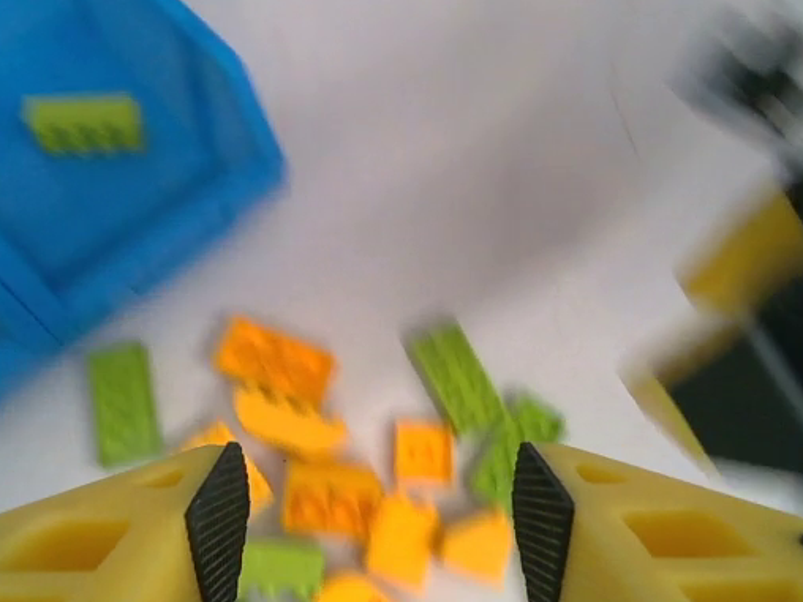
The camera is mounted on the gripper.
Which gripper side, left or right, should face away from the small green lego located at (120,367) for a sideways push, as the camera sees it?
right
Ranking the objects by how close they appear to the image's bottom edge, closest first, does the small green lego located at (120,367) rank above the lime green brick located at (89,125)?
yes
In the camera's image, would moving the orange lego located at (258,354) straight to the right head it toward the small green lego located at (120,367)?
no
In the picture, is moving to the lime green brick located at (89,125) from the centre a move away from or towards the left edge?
towards
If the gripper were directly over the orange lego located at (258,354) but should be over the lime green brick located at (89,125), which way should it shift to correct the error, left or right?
left
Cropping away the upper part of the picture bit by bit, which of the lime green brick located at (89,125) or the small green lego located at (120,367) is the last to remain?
the small green lego
